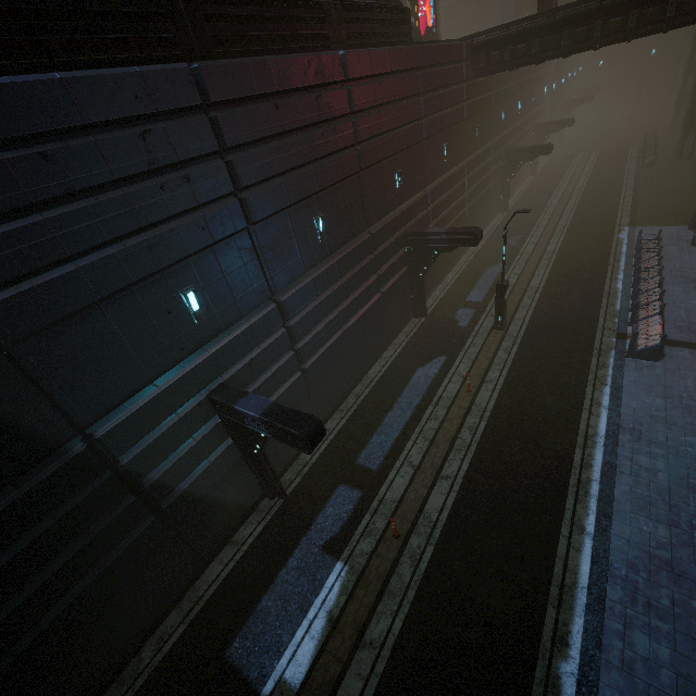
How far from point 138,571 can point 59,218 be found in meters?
8.54

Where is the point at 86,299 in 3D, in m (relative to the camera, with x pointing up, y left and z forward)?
(0.95, 5.14, 6.84)

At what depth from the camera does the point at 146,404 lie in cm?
816

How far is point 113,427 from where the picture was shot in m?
7.67

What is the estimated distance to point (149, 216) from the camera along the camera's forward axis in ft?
24.7

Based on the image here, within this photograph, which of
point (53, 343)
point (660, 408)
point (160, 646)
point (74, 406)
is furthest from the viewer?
point (660, 408)

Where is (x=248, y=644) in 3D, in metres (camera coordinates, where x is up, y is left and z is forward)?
(-7.52, 2.52, 8.83)

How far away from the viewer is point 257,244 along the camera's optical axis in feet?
33.6

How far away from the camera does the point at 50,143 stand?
243 inches

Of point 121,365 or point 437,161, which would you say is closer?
point 121,365

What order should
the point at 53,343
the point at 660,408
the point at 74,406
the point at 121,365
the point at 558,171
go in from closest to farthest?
the point at 53,343
the point at 74,406
the point at 121,365
the point at 660,408
the point at 558,171

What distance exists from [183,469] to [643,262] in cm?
2364

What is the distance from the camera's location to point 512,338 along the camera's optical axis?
1641cm

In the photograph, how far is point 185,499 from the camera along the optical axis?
949 centimetres

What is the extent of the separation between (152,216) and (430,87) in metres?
15.5

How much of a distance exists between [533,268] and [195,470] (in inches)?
838

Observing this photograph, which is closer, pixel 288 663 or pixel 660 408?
pixel 288 663

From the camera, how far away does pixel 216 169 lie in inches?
338

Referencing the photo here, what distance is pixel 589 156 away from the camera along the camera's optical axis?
40000mm

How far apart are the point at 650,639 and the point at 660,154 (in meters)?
44.7

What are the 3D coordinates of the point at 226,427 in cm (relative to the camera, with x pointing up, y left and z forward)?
(-229, 347, 996)

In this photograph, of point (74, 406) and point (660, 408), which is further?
point (660, 408)

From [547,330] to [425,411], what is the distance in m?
7.58
